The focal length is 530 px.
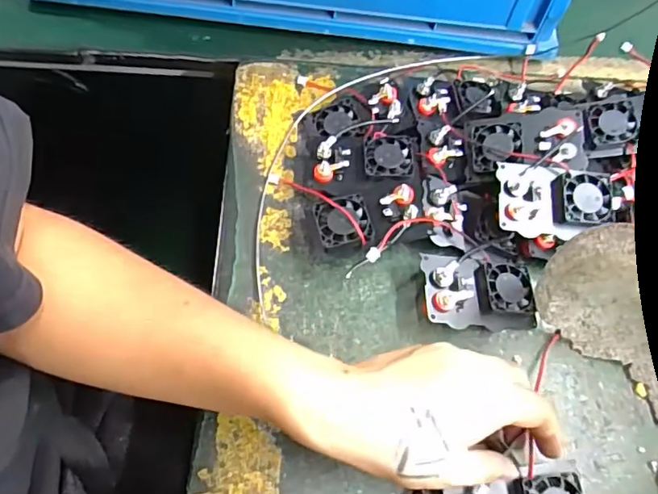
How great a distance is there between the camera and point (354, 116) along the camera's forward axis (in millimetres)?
473

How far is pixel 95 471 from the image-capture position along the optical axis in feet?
1.254

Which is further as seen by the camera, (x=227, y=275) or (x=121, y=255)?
(x=227, y=275)

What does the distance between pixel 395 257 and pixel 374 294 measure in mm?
39

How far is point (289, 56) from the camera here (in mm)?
529

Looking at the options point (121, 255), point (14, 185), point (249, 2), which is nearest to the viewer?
point (14, 185)

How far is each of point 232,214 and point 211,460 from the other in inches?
7.49

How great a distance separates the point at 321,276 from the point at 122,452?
0.197m

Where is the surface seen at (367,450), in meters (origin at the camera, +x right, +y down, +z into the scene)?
(0.020, 0.106, 0.277)

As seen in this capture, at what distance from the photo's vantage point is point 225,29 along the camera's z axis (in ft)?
1.756

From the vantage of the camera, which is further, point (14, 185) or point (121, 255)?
point (121, 255)

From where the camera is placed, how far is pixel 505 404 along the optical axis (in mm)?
295

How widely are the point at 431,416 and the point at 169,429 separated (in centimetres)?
23.0

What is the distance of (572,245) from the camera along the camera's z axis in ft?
1.177

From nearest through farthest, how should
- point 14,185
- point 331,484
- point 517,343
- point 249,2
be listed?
point 14,185
point 331,484
point 517,343
point 249,2

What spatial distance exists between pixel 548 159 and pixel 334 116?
0.183 m

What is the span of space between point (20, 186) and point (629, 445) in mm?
427

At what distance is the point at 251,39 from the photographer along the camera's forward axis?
21.00 inches

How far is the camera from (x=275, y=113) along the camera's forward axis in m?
0.495

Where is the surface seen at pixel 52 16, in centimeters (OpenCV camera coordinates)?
(-27.8, -23.1, 53.5)

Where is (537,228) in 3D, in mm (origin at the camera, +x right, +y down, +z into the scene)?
(160, -14, 410)

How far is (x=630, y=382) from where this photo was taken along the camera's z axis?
1.304ft

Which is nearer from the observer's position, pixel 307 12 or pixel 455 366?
pixel 455 366
